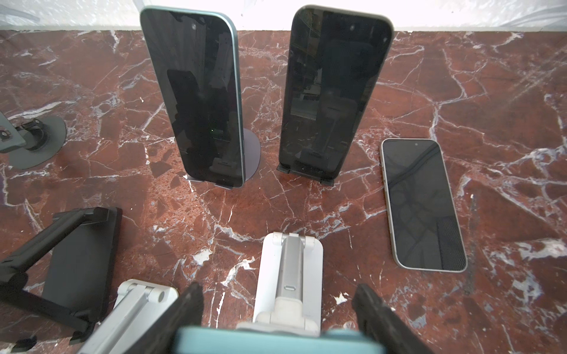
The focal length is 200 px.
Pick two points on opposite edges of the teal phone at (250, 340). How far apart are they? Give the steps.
True span ≈ 6.7 cm
Endpoints: (175, 340), (370, 340)
Apparent span = 370 - 175 = 195 px
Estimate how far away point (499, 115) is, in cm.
27.5
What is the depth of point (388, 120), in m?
0.282
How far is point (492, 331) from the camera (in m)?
0.192
